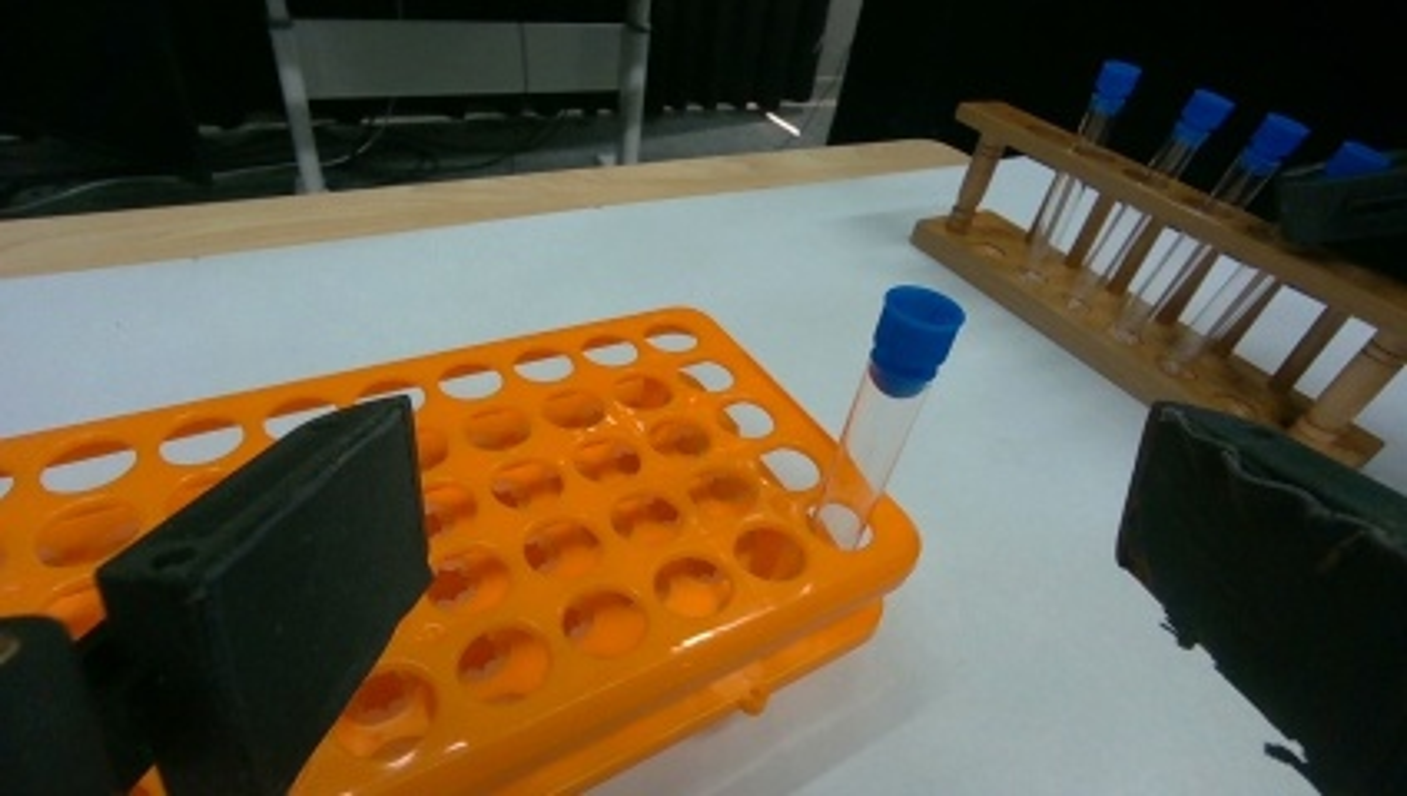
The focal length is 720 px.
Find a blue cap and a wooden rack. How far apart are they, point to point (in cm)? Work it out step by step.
Blue cap: pixel (920, 320), depth: about 14.2 cm
Wooden rack: pixel (970, 240), depth: about 42.4 cm
Gap in the image plane: about 13.9 cm
Depth gap = 42.4 - 14.2 = 28.2 cm
Total distance = sqrt(gap in the image plane^2 + depth gap^2) = sqrt(13.9^2 + 28.2^2) = 31.4 cm
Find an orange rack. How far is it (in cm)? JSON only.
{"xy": [642, 592], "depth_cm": 16.2}
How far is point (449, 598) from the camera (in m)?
0.161
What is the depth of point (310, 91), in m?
1.464
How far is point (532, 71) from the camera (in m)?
1.670
